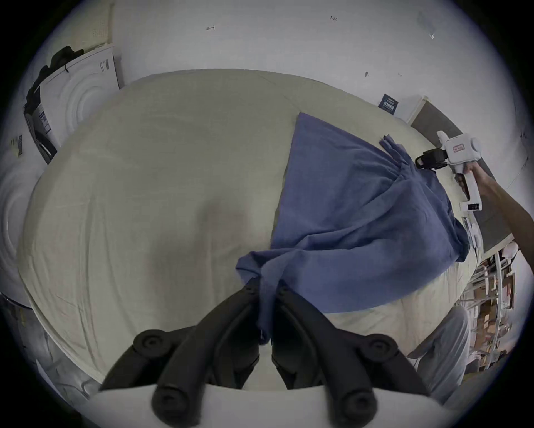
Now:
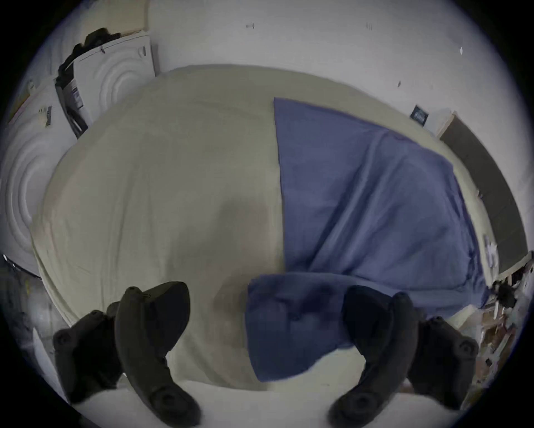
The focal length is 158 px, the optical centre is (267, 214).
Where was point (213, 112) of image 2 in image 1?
[163, 128]
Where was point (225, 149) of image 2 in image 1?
[170, 171]
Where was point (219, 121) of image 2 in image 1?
[167, 138]
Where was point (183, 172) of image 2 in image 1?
[131, 202]
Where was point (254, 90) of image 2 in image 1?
[208, 98]
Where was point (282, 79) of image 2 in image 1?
[241, 82]
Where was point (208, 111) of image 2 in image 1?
[158, 128]
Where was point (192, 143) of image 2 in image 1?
[140, 168]
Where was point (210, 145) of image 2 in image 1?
[157, 168]
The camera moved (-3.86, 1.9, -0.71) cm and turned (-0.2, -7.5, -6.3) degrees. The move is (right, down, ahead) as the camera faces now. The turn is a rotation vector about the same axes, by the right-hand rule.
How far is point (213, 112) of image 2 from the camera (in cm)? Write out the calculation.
Match in image 1: (163, 128)
Lens distortion: too large to triangulate
Depth by eye: about 24.6 cm
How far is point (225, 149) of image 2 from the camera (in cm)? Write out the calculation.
Match in image 1: (170, 171)
Lens distortion: too large to triangulate
Depth by eye: about 19.6 cm
